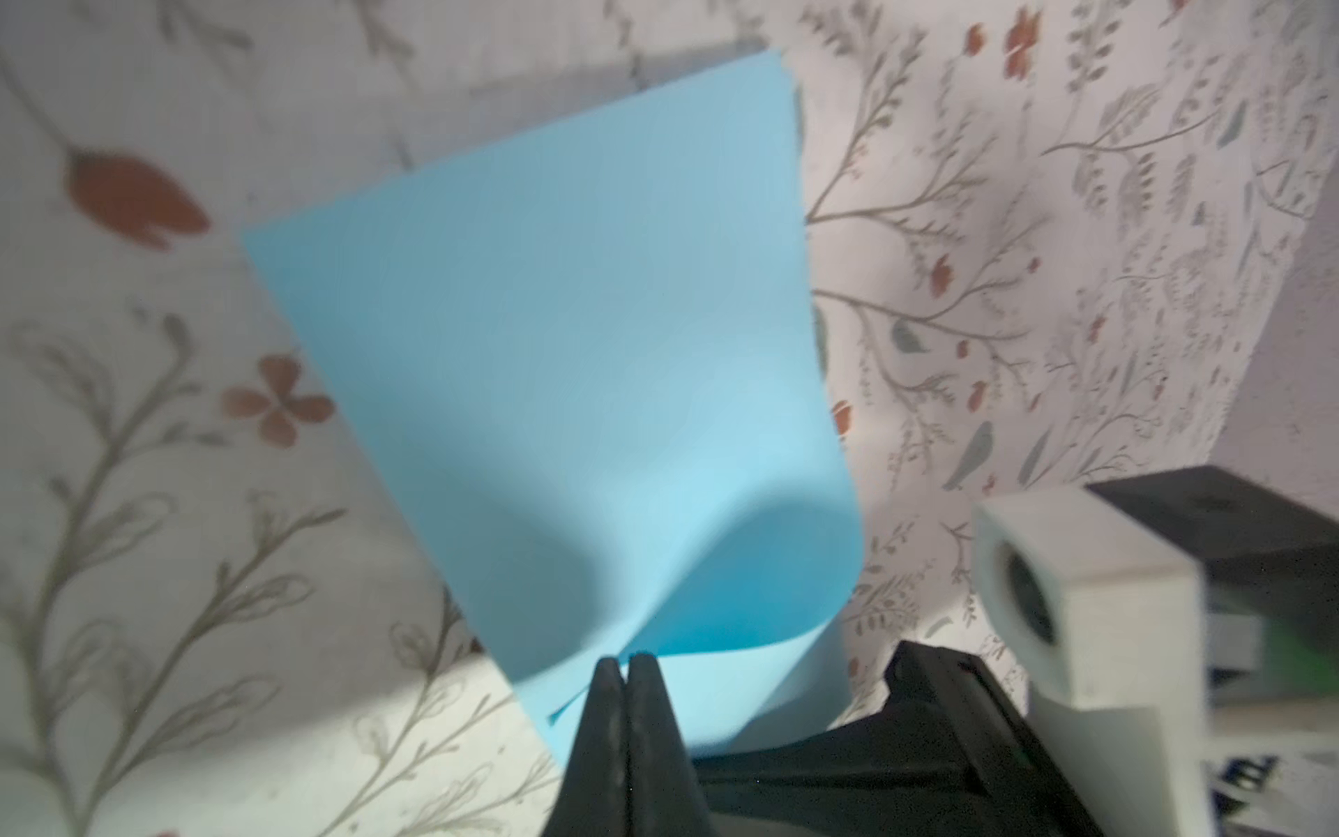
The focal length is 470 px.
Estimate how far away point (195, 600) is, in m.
0.07
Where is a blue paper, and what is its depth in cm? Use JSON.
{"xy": [546, 306], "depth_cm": 8.1}
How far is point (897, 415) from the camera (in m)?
0.15
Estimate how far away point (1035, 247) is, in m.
0.16
